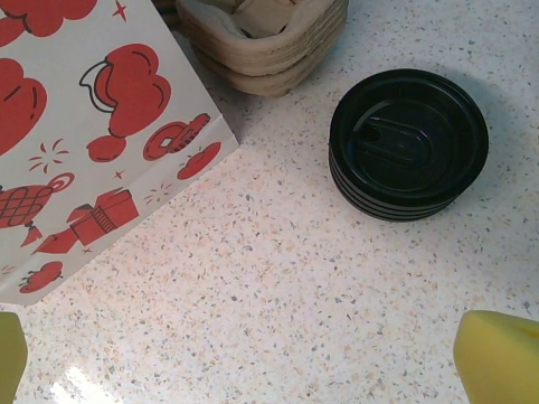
The physical width of the glossy round black lid at (407, 133) comes out to 8.8 centimeters.
